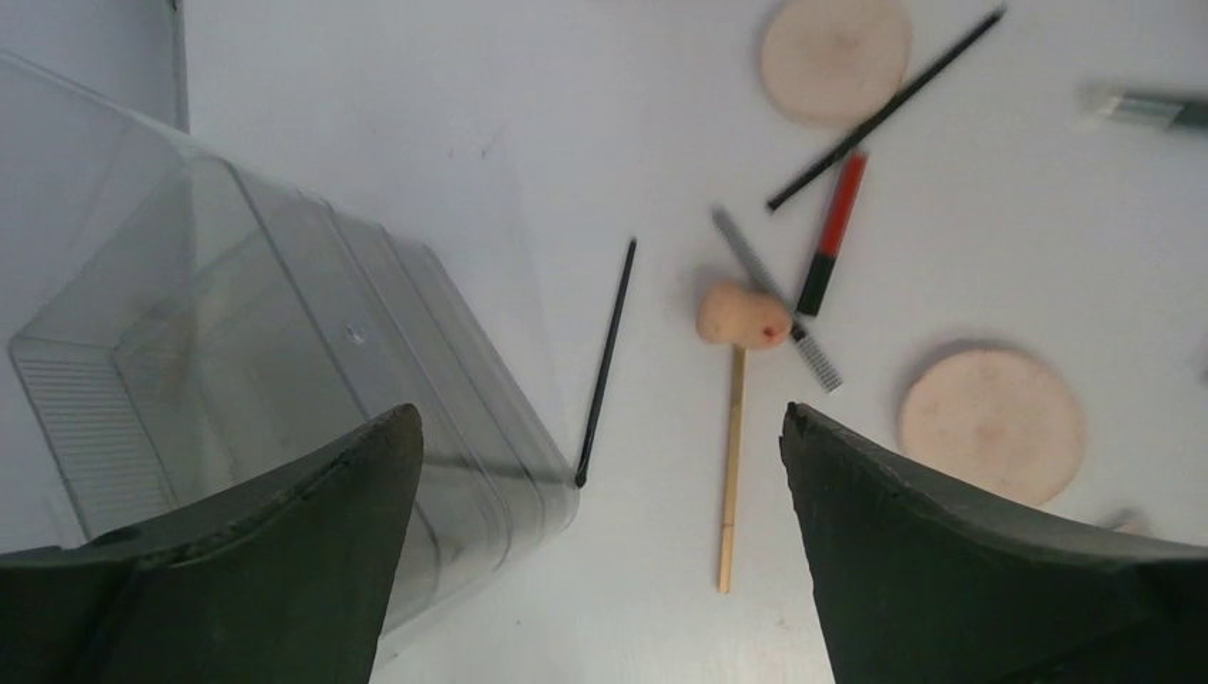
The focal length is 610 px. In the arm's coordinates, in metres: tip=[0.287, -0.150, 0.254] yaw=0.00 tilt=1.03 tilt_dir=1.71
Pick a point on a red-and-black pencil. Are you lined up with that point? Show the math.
Red-and-black pencil: pixel (854, 164)
Going straight down, the gripper lands at: (696, 423)
Error right in the image ≈ 0.100 m
Error up in the image ≈ 0.153 m
Image right, in the arm's axes = (cos(yaw), sin(yaw)) = (cos(0.00), sin(0.00)) = (1.000, 0.000)
Image up, in the arm's axes = (-sin(yaw), cos(yaw)) = (0.000, 1.000)
Move = error right × image right + error up × image up = 0.100 × (1.000, 0.000) + 0.153 × (0.000, 1.000) = (0.100, 0.153) m
Target = tip + move = (0.287, -0.150) + (0.100, 0.153) = (0.387, 0.003) m
Distance to move = √(0.100² + 0.153²) = 0.183 m
Lined up (within 0.02 m)? 0.183 ≥ 0.02, so no
